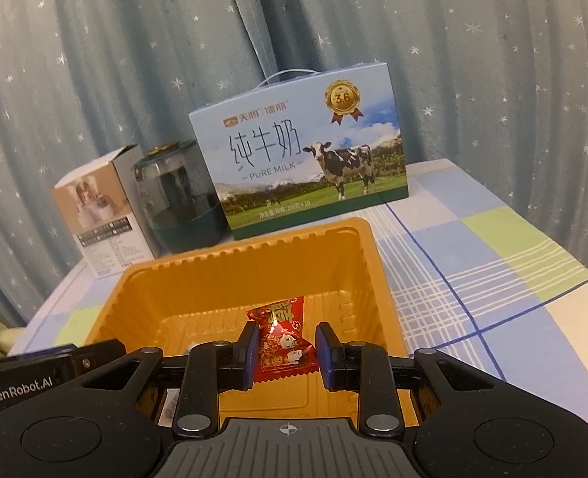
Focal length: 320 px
**Question:** i need the depth for the point at (154, 262)
**Answer:** around 333 mm

**Question:** If I'm looking through this camera, how far away is the point at (166, 38)?
**Answer:** around 558 mm

**Question:** Which object, the point at (412, 313) or the point at (226, 34), has more distance to the camera?
**Answer:** the point at (226, 34)

**Question:** distance from the point at (154, 262) to the point at (226, 34)?
**Answer:** around 405 mm

**Question:** The point at (121, 298): more than 700 mm from the lens or not? (Y/N)
**Answer:** N

**Question:** Which sits further from the lens, the point at (508, 249) or the point at (229, 55)?
**Answer:** the point at (229, 55)

**Question:** I want to know how far the point at (166, 38) is from the point at (508, 249).
**Answer:** around 726 mm

